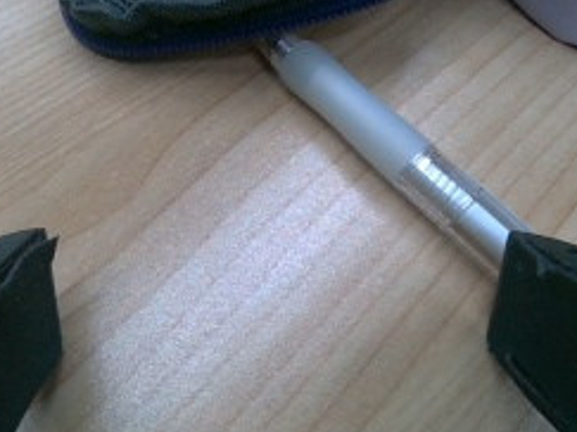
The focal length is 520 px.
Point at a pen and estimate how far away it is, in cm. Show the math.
Location: (449, 198)
Opposite edges: (373, 168), (410, 125)
Apparent span = sqrt((410 - 373)^2 + (168 - 125)^2) = 57 px
Real span: about 1.2 cm
Depth = focal length * real span / apparent span = 520 * 1.2 / 57 = 10.9 cm
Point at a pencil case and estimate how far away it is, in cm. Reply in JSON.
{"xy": [136, 20], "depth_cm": 11.5}
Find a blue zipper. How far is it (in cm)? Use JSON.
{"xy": [269, 27], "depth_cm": 11.5}
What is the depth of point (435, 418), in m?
0.095
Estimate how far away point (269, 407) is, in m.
0.095
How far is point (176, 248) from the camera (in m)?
0.108
